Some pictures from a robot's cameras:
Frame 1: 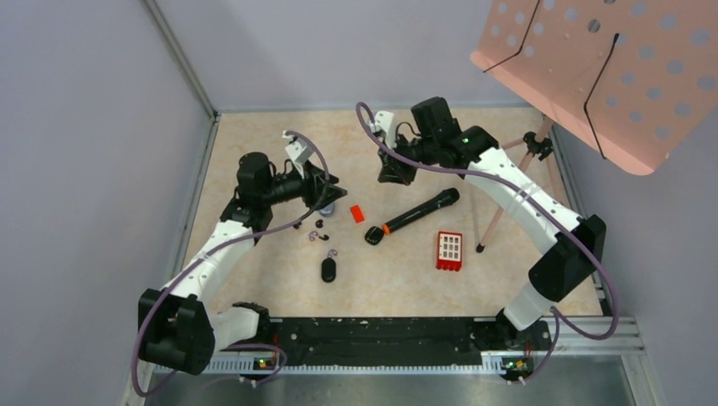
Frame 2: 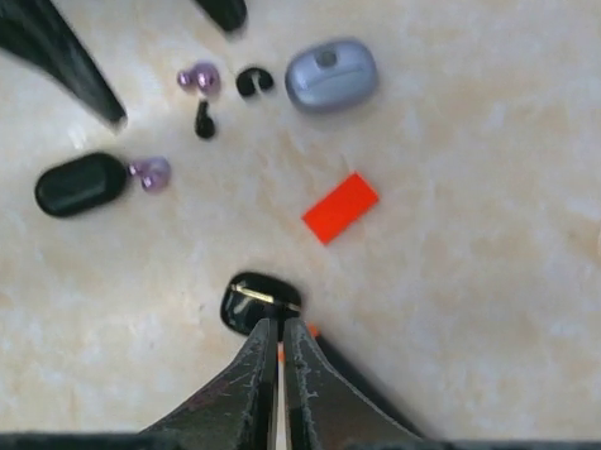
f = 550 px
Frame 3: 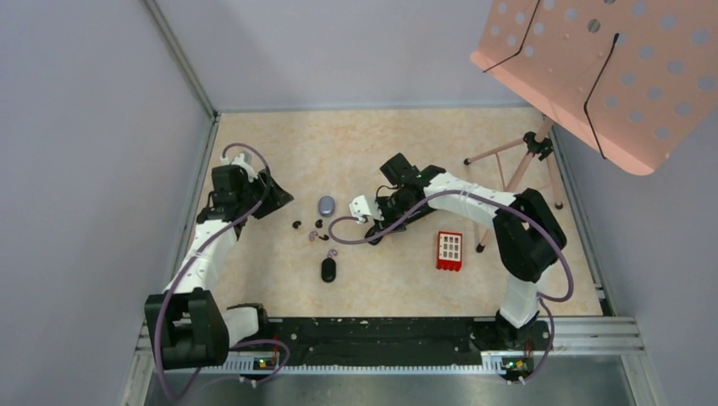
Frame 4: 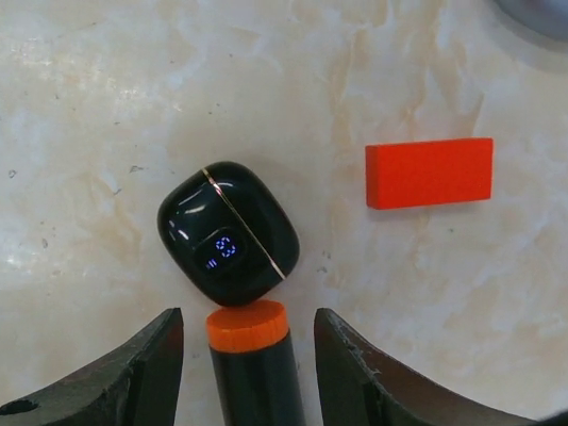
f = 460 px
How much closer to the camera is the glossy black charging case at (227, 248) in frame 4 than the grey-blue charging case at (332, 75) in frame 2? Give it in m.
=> 0.199
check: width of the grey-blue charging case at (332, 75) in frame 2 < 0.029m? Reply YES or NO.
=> NO.
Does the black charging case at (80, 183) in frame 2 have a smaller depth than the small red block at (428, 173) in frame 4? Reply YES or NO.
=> NO.
